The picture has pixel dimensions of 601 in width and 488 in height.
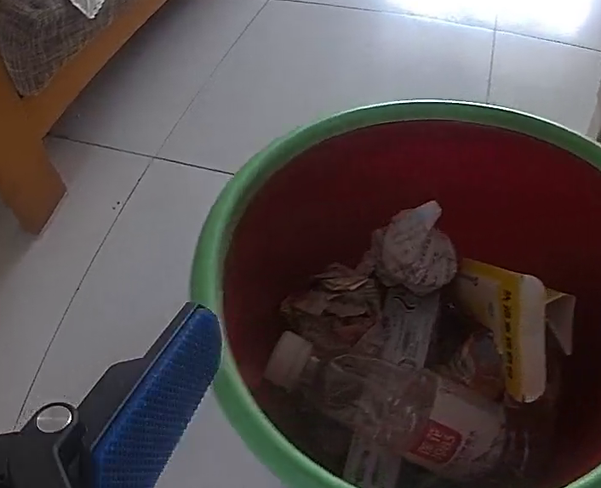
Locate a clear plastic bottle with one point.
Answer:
[424,418]

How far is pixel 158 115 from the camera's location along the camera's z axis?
3.361ft

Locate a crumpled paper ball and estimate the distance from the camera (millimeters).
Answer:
(413, 248), 317 millimeters

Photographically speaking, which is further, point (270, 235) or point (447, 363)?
point (447, 363)

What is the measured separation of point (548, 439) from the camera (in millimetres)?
272

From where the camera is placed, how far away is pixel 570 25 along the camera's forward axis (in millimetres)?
1119

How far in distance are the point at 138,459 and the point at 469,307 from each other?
274 mm

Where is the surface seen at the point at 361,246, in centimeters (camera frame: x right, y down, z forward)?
(4.3, 0.2, 36.8)

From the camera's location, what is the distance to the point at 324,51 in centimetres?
110.0

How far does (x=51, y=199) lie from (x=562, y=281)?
33.71 inches

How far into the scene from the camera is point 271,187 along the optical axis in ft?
0.911

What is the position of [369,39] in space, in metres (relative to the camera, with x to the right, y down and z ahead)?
(0.144, -0.461, 1.114)

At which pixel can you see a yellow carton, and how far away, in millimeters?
(518, 325), 256 millimeters

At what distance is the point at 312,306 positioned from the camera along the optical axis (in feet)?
1.046

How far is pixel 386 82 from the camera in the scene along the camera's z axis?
3.354 ft

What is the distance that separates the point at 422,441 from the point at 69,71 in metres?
0.847

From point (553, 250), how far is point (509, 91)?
2.566ft

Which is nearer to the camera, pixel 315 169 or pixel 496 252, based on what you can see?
pixel 315 169

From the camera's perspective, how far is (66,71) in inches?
32.71

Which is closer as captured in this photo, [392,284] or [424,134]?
[424,134]
